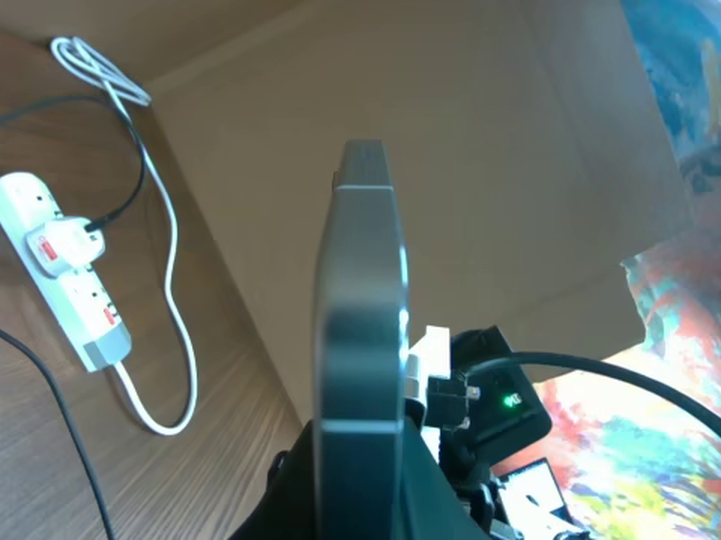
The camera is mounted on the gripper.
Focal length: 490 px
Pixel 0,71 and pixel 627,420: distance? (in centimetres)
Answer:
262.5 cm
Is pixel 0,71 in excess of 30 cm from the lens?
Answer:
yes
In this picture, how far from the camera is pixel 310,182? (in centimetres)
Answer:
85.0 cm
